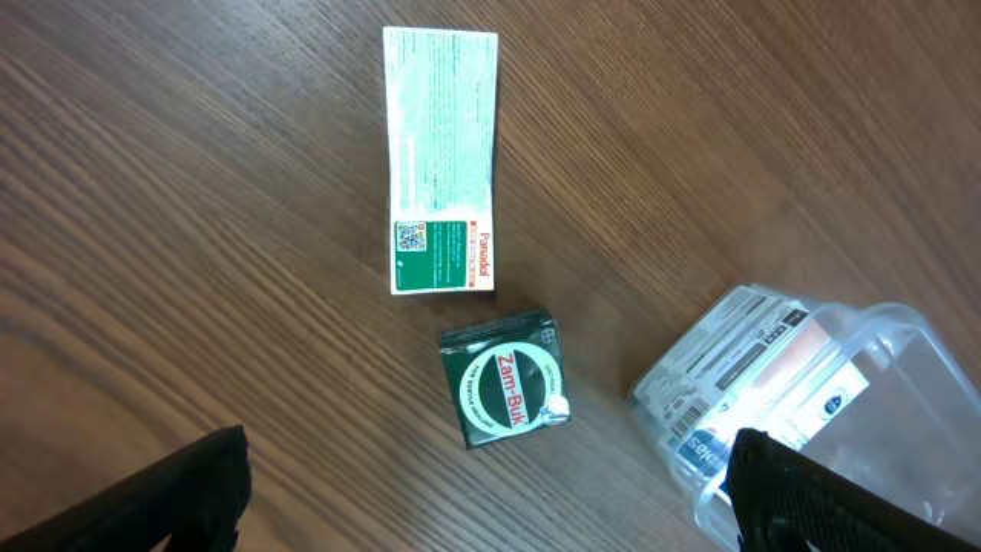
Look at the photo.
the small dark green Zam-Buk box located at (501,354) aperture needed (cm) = 6
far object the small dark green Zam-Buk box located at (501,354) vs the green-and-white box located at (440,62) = small dark green Zam-Buk box
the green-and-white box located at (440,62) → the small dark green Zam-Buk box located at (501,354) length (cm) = 14
